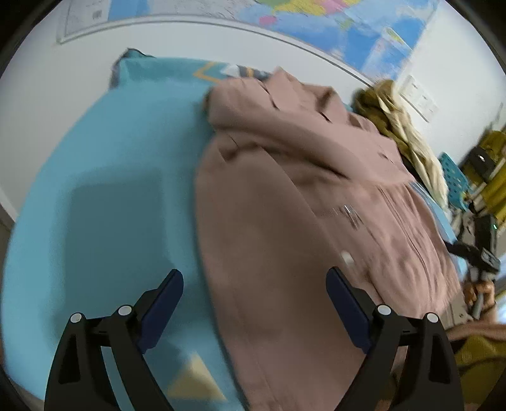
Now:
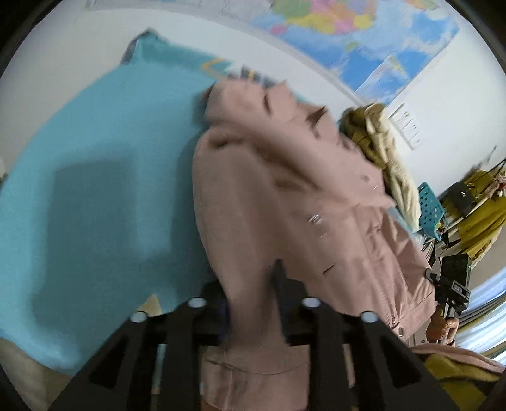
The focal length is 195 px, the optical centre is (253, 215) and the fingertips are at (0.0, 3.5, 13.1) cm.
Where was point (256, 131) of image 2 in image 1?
[265, 128]
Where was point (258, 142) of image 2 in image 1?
[271, 139]
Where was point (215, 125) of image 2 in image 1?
[222, 129]
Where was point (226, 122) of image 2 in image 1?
[232, 124]
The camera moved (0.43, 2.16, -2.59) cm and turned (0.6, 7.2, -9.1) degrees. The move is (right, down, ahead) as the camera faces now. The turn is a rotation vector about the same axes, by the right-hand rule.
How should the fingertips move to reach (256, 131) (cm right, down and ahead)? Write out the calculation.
Match in image 1: (265, 128)
Lens distortion: too large to triangulate
Estimated depth ~ 20.4 cm
Right of the camera ~ 0.3 cm
Down from the camera ~ -9.4 cm
Offset = (right, down, depth) - fingertips = (0.3, -9.4, 20.4) - (0.0, 3.5, 13.1) = (0.3, -12.9, 7.3) cm
Between the fingers? no
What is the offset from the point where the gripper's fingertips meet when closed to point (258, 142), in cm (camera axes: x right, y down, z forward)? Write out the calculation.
Match in image 1: (271, 139)
Lens distortion: small
Corrected for the turn = (271, 139) rotated by (-0.6, -7.2, 9.1) degrees = (258, 144)
Shift in y = 144 - 142 = 2 px, too small to triangulate
Estimated depth ~ 20.8 cm
Right of the camera ~ 0.6 cm
Down from the camera ~ -8.2 cm
Offset = (right, down, depth) - fingertips = (0.6, -8.2, 20.8) - (0.0, 3.5, 13.1) = (0.6, -11.7, 7.7) cm
Between the fingers? no
